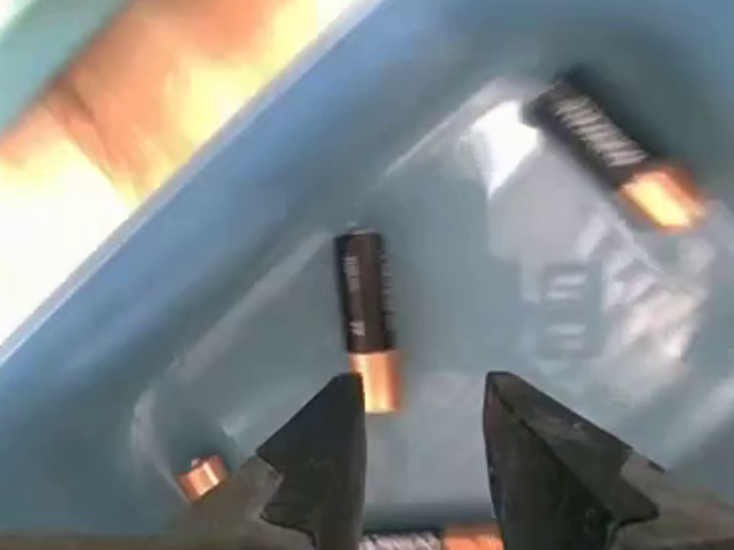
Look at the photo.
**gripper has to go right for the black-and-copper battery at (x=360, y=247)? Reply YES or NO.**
NO.

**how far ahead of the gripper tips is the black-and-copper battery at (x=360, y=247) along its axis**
~7.0cm.

